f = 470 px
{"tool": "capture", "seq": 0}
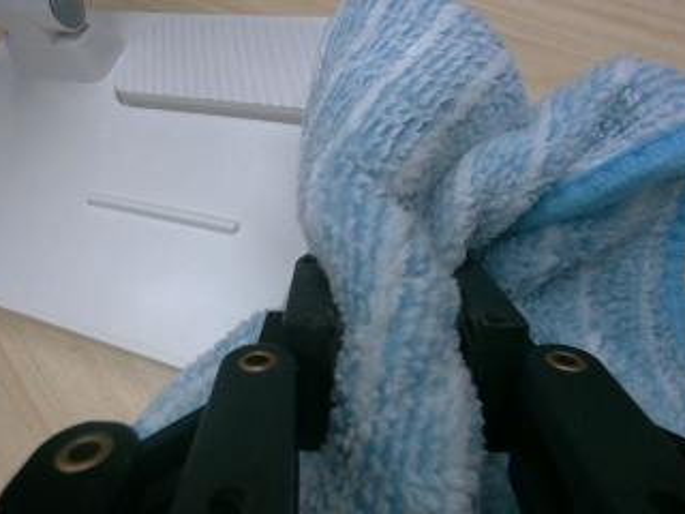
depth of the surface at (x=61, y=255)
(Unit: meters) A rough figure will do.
0.16
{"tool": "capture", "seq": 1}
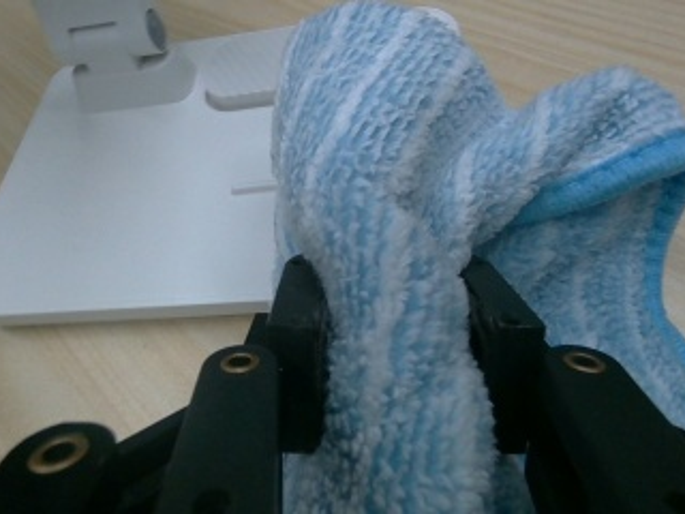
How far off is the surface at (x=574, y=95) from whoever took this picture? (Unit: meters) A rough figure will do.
0.08
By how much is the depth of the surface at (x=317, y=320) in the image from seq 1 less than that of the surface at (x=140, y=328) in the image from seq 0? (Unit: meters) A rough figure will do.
0.06
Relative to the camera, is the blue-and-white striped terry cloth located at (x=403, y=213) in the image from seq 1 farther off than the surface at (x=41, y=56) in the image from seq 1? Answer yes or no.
No.
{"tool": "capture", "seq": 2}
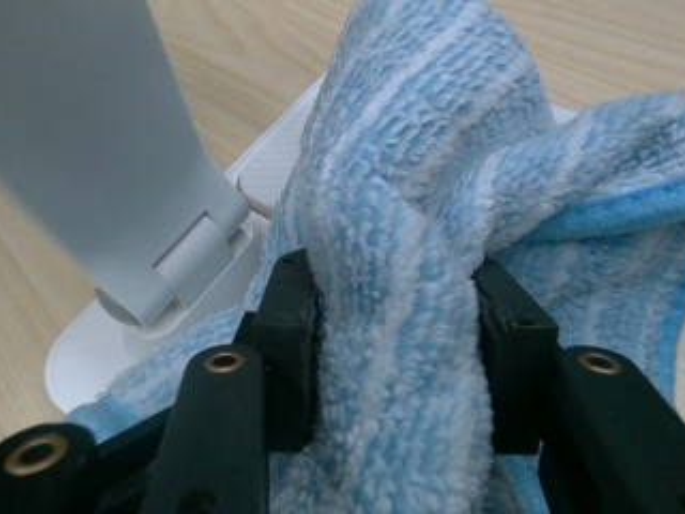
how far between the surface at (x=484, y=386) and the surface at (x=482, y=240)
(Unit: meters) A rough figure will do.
0.03
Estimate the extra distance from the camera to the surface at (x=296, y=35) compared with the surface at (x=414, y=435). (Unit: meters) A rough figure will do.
0.16
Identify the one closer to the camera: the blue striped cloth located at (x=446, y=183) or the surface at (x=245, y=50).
blue striped cloth located at (x=446, y=183)
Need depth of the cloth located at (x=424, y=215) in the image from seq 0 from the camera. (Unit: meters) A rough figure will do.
0.08
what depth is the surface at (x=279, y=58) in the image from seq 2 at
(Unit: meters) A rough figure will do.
0.22
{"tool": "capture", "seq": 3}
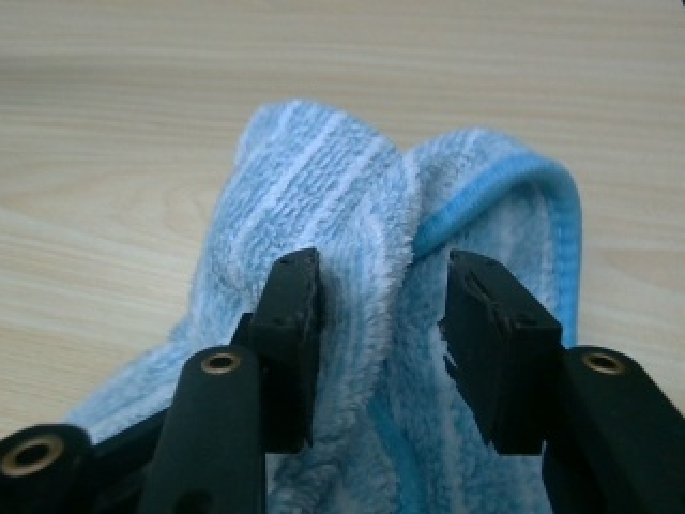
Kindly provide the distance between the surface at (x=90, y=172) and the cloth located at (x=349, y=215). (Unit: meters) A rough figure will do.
0.15
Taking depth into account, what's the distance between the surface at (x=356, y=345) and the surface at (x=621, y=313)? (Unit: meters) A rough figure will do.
0.10
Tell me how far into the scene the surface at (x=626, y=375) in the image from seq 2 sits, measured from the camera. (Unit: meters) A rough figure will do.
0.06
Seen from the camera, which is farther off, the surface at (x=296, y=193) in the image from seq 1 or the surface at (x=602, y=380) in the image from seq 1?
surface at (x=296, y=193) in the image from seq 1
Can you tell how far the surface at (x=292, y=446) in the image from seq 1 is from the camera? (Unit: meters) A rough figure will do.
0.07
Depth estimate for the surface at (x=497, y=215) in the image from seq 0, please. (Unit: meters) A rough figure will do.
0.08
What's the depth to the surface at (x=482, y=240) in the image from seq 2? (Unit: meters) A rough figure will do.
0.09
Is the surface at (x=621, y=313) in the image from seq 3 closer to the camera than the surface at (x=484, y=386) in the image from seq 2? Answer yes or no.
No.
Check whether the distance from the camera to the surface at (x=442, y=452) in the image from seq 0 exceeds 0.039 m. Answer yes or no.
Yes.
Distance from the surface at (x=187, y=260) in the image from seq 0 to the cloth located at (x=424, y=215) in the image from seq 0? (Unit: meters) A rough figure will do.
0.09
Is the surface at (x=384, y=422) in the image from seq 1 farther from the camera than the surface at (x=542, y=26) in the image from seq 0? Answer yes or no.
No.
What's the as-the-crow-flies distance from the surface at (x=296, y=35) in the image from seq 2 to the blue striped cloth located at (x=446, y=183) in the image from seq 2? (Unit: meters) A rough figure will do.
0.18
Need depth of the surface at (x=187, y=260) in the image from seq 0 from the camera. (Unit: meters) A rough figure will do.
0.14
